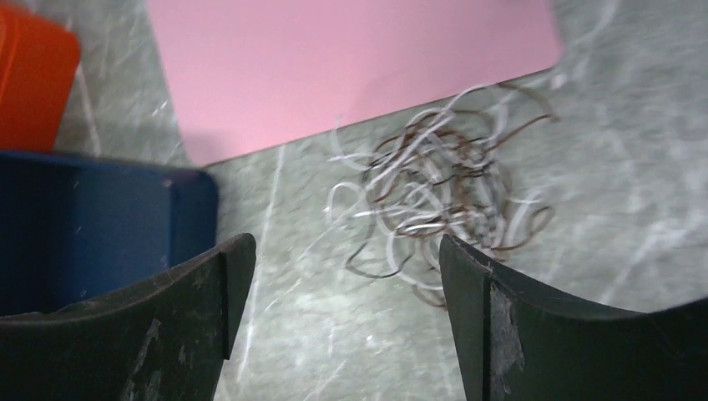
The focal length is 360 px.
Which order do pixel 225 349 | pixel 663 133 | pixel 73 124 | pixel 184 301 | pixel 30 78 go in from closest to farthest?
1. pixel 184 301
2. pixel 225 349
3. pixel 663 133
4. pixel 30 78
5. pixel 73 124

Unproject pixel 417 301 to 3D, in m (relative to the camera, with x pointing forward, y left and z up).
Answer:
(0.299, -0.047, -0.085)

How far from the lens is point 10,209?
0.317 metres

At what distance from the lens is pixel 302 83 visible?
29.6 centimetres

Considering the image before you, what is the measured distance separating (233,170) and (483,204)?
212mm

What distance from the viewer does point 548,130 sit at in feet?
0.884

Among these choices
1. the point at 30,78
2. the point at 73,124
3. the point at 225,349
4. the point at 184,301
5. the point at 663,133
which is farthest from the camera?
the point at 73,124

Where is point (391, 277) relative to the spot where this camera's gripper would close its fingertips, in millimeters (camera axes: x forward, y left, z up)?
(152, -32, -47)

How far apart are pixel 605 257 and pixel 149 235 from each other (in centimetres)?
38.8

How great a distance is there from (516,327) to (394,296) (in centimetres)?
23.2

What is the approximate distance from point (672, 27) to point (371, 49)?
0.691 feet

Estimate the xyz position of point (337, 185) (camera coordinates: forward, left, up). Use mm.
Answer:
(302, 19, 11)

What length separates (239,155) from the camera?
0.311 metres

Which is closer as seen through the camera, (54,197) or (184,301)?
(184,301)

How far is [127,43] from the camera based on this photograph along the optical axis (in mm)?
322

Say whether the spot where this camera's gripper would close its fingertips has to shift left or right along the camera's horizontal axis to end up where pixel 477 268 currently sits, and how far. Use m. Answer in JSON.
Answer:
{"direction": "right", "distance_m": 0.039}

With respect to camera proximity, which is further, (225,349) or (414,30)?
(414,30)

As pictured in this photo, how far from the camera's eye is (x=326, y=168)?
302 mm

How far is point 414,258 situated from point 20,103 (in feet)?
1.169

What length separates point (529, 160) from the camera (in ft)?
0.898

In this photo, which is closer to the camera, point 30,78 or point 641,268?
point 641,268

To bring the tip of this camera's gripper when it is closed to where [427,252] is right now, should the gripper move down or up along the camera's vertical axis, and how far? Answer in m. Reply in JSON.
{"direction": "down", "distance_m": 0.025}

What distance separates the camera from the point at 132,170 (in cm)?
26.9

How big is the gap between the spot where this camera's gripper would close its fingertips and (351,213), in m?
0.153

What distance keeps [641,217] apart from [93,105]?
0.473m

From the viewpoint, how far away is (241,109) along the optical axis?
307 millimetres

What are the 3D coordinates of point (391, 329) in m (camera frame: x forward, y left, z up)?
(0.306, -0.026, -0.110)
